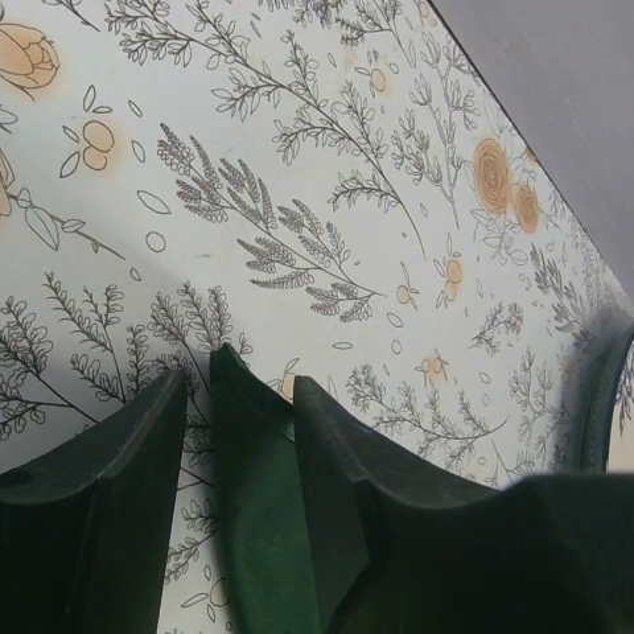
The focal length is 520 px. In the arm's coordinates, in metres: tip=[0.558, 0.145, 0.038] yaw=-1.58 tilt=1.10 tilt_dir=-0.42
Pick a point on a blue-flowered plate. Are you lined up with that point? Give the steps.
Blue-flowered plate: at (629, 429)
Where the gripper would land if it went straight down: (222, 383)
Error right in the image ≈ 0.349 m
Error up in the image ≈ -0.041 m
Image right, in the arm's axes = (cos(yaw), sin(yaw)) = (cos(-1.58), sin(-1.58)) = (-0.009, -1.000)
Image up, in the arm's axes = (-sin(yaw), cos(yaw)) = (1.000, -0.009)
Move = error right * image right + error up * image up = 0.349 * (-0.009, -1.000) + (-0.041) * (1.000, -0.009) = (-0.044, -0.349) m
New position = tip + move = (0.558, 0.145) + (-0.044, -0.349) = (0.514, -0.204) m
Length of the move = sqrt((-0.044)^2 + (-0.349)^2) = 0.352 m
Lined up (within 0.02 m)? 0.352 >= 0.02, so no
